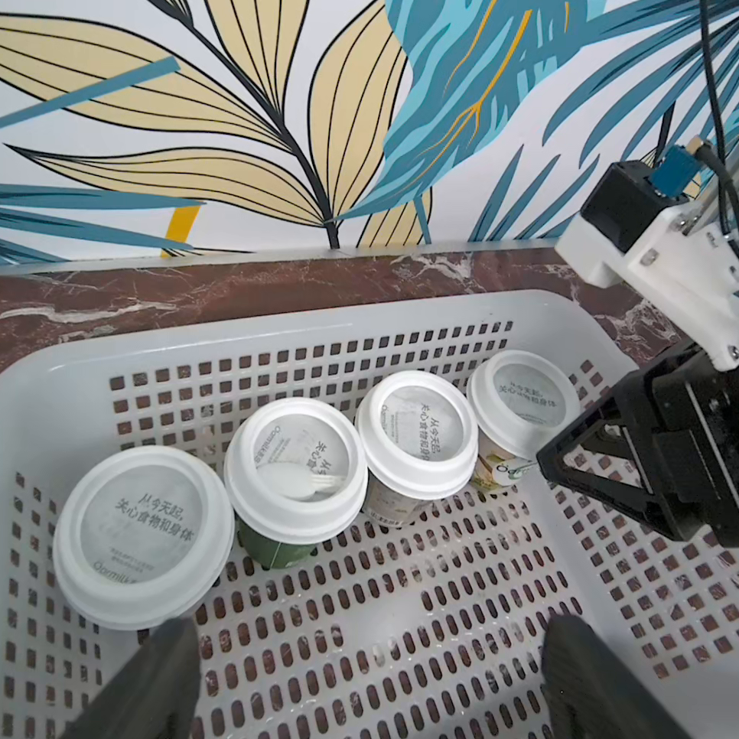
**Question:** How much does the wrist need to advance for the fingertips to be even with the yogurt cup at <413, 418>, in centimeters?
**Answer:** About 18.6 centimeters

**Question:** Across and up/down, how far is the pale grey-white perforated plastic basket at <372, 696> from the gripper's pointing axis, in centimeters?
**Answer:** 0.2 centimeters right and 18.8 centimeters down

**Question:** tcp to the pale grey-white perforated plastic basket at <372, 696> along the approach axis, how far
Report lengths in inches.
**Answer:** About 4.0 inches

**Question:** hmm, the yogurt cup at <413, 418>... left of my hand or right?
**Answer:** Right

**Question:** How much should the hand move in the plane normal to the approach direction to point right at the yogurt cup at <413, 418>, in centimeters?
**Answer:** 2.6 centimeters right and 8.3 centimeters down

